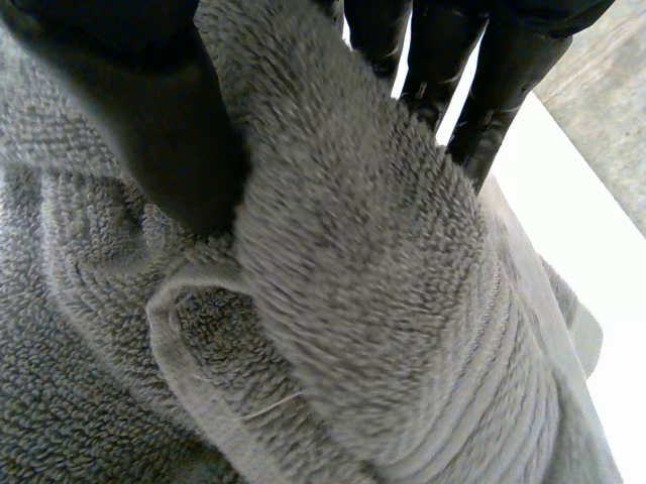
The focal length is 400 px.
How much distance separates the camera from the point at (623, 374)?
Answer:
0.342 metres
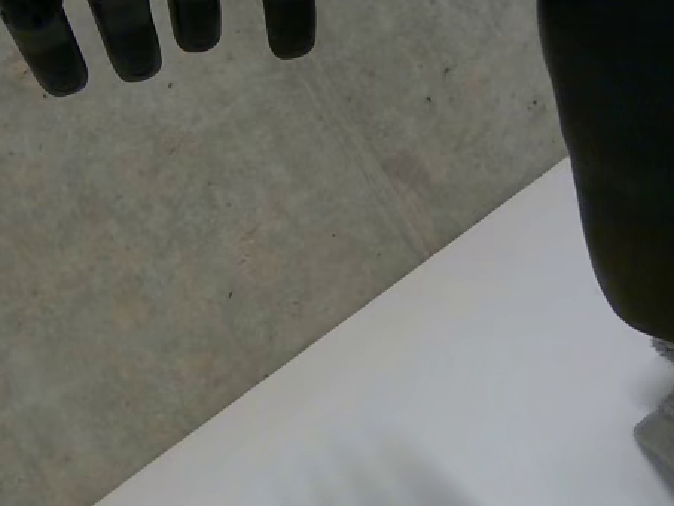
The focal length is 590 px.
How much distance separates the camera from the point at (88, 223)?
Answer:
0.583 metres
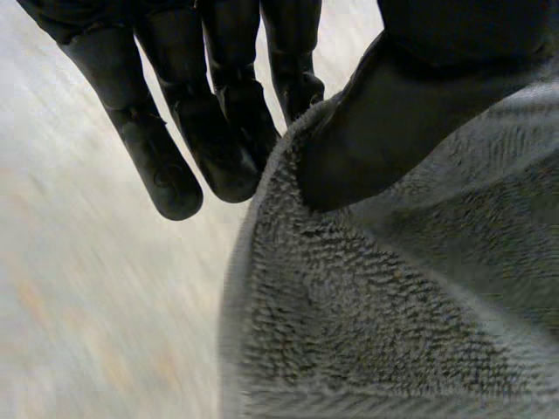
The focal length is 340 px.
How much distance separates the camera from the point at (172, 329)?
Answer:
0.469 metres
